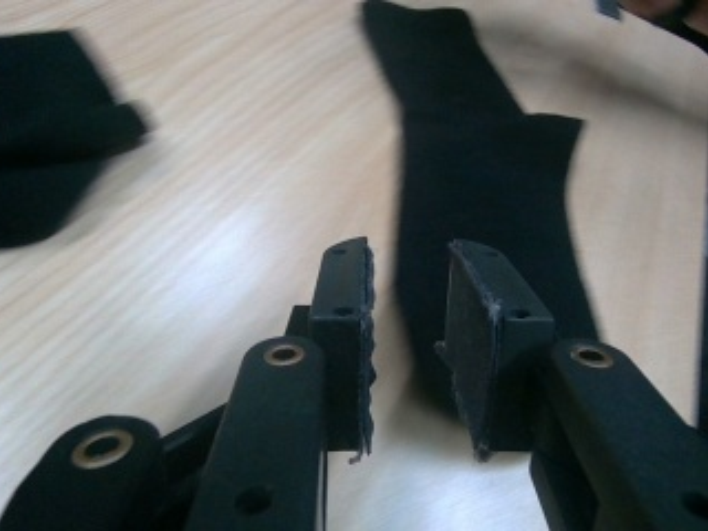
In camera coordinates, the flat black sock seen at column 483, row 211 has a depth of 7.9 in.
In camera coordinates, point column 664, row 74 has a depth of 13.6 in.
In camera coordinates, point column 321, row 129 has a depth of 8.5 in.
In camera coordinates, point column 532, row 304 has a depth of 3.1 in.
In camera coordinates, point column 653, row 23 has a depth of 16.1 in.
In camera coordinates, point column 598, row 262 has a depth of 8.1 in.
